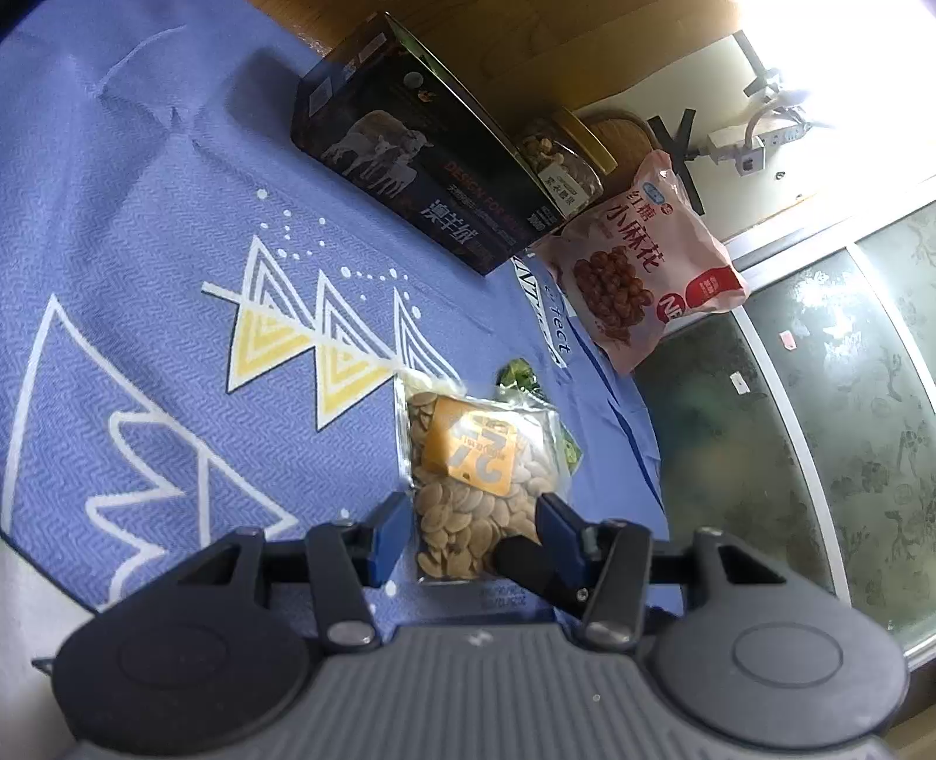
Q1. Does the part of the pink snack bag at pixel (x=638, y=262) lie within pixel columns 0 to width / 2?
A1. No.

Q2. Which way, right or left, should the robot turn its wrist to bring the blue cloth at pixel (x=161, y=420) to the middle of the picture?
A2. Left.

Q3. Which side edge of the image is the blue cloth at pixel (x=161, y=420) not close to, left or right?
A3. Right.

